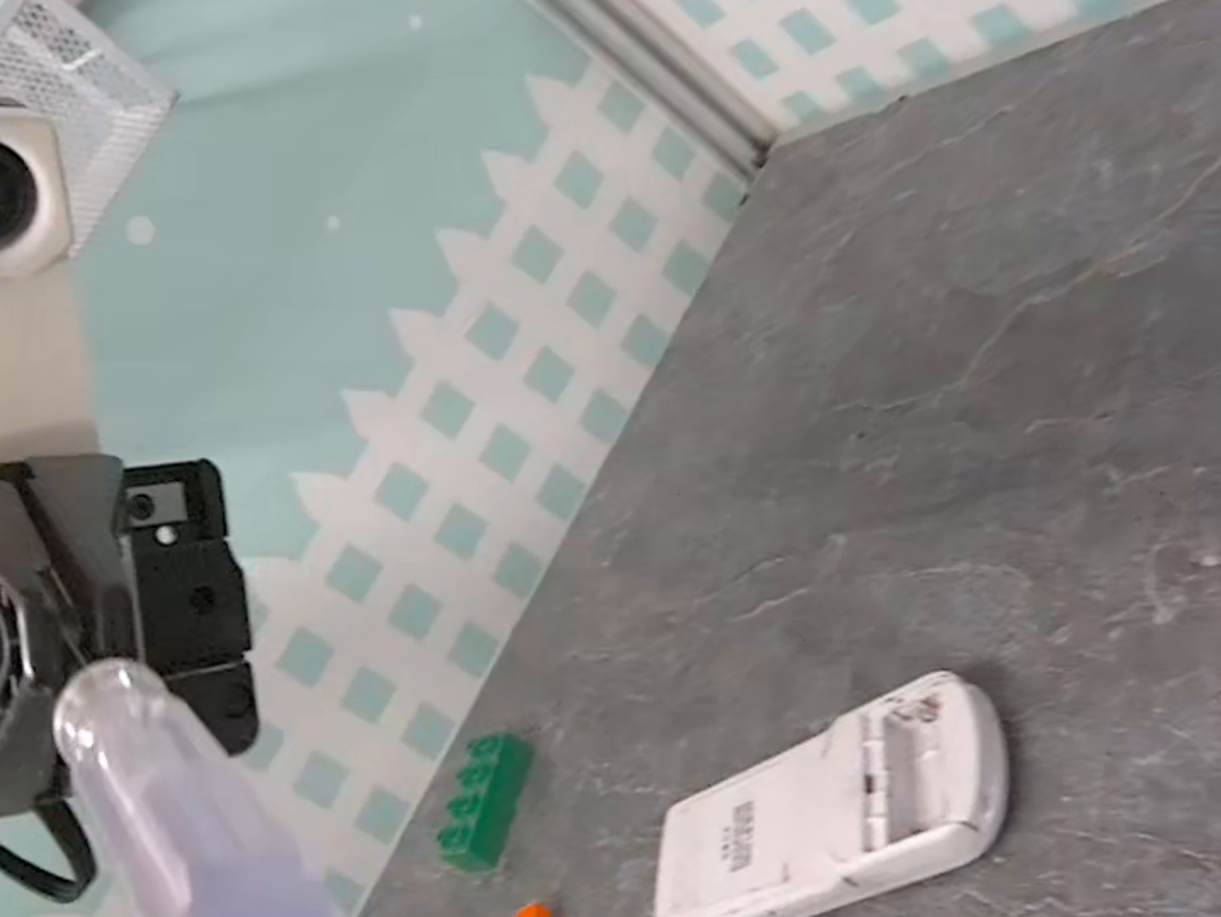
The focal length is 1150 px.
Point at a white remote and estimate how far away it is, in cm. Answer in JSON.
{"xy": [874, 805], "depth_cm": 36.2}
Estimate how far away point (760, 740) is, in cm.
45.5
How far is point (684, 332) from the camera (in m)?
0.725
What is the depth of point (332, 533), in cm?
75.6
